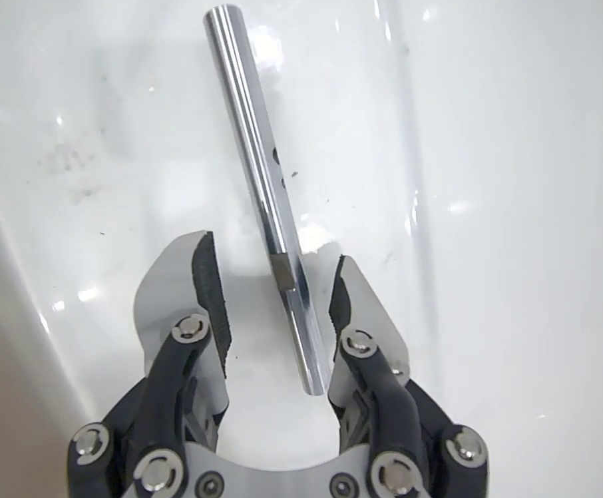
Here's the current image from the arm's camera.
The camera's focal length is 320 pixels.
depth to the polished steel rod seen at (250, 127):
11.0 cm.
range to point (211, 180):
12.6 cm.
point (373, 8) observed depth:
12.1 cm.
